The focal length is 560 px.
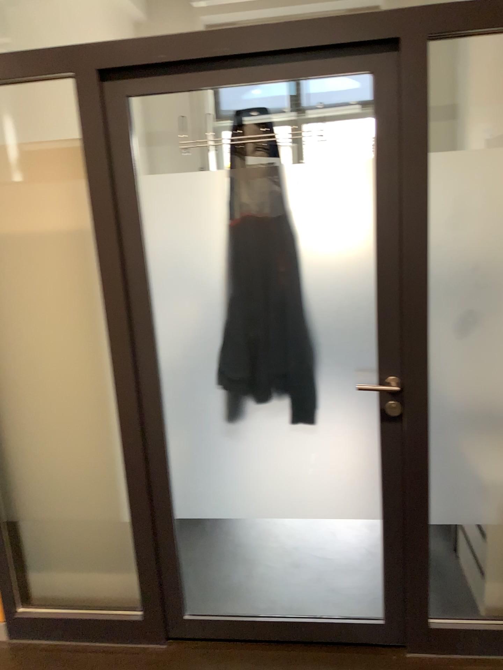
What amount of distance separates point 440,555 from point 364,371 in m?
1.06

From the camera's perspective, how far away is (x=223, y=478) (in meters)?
1.99

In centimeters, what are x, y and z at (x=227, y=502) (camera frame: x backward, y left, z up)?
(-199, 8, -63)

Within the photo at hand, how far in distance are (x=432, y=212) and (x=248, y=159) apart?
60cm

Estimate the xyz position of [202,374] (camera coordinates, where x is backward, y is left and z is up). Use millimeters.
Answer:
(-1919, 168, -161)

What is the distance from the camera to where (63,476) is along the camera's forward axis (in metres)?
2.15

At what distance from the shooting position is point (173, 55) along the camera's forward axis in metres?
1.66

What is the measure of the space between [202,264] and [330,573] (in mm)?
1518

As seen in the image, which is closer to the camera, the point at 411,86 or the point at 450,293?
the point at 411,86

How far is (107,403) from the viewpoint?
2.00 meters

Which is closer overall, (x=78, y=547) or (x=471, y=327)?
(x=471, y=327)

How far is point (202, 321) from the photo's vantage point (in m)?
1.88

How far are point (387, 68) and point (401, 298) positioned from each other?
2.23 ft

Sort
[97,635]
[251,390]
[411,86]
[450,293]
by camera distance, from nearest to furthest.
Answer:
1. [411,86]
2. [450,293]
3. [251,390]
4. [97,635]

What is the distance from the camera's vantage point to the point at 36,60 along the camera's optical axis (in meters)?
1.70

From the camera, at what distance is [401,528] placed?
6.31 ft

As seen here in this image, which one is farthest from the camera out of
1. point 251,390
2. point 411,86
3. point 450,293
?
point 251,390

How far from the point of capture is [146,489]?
2.00 metres

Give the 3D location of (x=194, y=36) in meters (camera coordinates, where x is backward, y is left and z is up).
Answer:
(-1.64, 0.17, 0.86)

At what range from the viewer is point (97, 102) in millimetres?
1712

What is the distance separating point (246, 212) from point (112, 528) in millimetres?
1338

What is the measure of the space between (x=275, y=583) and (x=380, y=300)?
4.55ft

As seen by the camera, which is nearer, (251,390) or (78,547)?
(251,390)
